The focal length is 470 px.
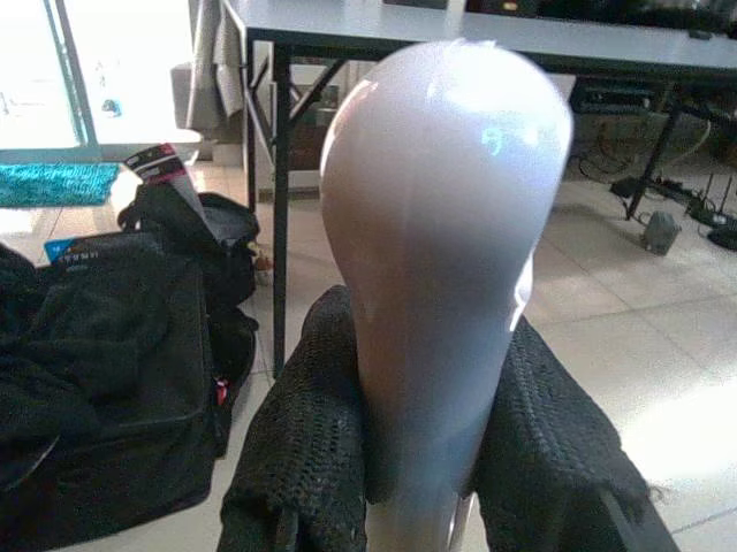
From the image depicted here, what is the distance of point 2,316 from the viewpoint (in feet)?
2.032

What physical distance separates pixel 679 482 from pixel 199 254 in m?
1.013

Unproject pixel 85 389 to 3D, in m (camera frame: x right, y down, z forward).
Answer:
(-0.374, 0.147, 0.609)

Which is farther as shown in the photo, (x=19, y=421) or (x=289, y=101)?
(x=289, y=101)

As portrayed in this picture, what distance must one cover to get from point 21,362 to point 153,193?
48.4cm

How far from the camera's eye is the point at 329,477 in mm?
53

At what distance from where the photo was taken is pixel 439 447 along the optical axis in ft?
0.213

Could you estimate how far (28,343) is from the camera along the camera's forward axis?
0.596 metres

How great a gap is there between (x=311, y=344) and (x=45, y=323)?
2.397ft

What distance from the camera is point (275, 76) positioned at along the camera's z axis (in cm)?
67.4

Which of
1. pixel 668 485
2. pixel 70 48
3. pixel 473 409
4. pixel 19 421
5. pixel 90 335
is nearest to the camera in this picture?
pixel 473 409

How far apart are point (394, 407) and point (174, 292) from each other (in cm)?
86.0

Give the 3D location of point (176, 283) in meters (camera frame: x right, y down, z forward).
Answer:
(-0.362, 0.013, 0.864)

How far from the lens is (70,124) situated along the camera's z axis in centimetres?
166.3

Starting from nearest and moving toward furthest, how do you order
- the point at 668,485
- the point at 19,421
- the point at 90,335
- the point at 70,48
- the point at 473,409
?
1. the point at 473,409
2. the point at 19,421
3. the point at 90,335
4. the point at 668,485
5. the point at 70,48

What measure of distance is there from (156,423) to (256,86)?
0.771 m

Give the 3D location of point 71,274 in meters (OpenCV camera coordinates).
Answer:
(-0.521, -0.004, 0.809)

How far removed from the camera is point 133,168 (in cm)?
100.6

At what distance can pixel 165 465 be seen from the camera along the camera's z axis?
2.190ft

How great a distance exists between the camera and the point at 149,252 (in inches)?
35.62

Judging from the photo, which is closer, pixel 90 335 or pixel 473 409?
pixel 473 409

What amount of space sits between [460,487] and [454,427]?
1.6 centimetres

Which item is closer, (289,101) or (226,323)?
(289,101)
